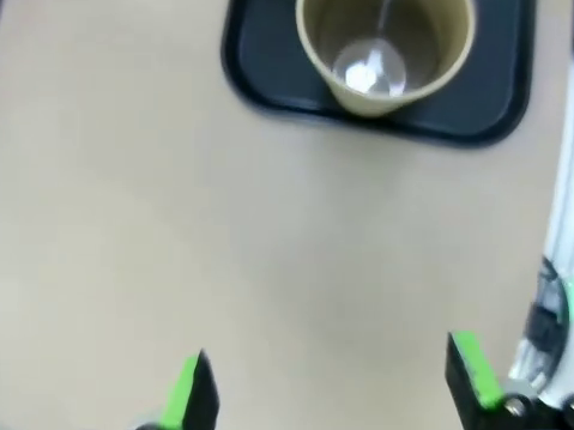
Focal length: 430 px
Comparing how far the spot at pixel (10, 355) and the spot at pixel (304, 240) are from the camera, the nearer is the spot at pixel (304, 240).
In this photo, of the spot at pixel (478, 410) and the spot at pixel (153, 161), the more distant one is the spot at pixel (153, 161).
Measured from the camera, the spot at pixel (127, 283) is 397mm away.
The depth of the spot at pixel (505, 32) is 325mm.
